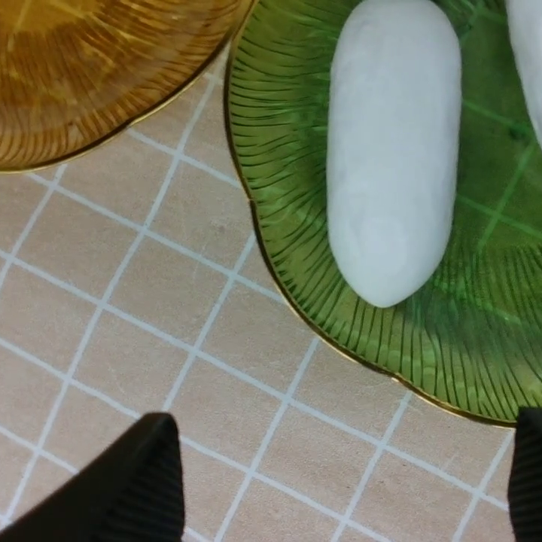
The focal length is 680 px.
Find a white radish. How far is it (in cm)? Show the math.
Location: (394, 77)
Edge pixels: (328, 149), (457, 156)
Size in pixels = sqrt((457 - 328)^2 + (156 - 149)^2) = 129 px
Physical size ≈ 5.2 cm
Distance from the camera = focal length * physical size / size in pixels = 680 * 5.2 / 129 = 27.4 cm
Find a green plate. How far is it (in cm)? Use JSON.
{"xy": [498, 345], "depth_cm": 30.7}
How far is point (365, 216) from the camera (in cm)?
26.8
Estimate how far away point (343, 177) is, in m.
0.270
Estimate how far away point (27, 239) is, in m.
0.326
